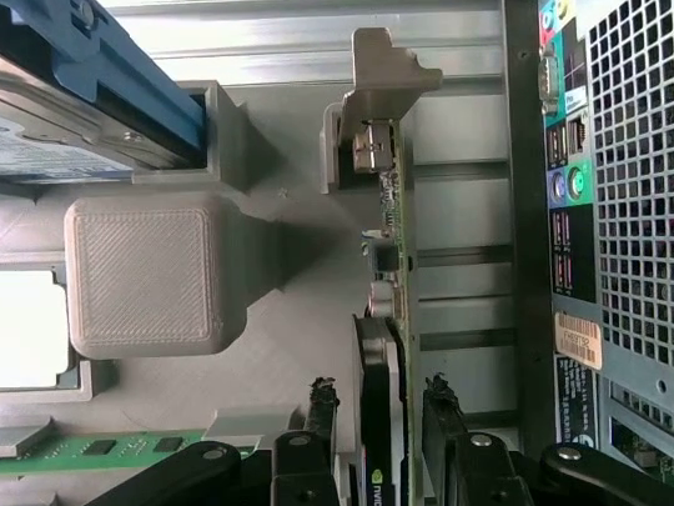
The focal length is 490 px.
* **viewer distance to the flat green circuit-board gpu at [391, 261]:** 0.150 m
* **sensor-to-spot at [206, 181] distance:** 0.189 m
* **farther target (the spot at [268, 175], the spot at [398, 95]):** the spot at [268, 175]
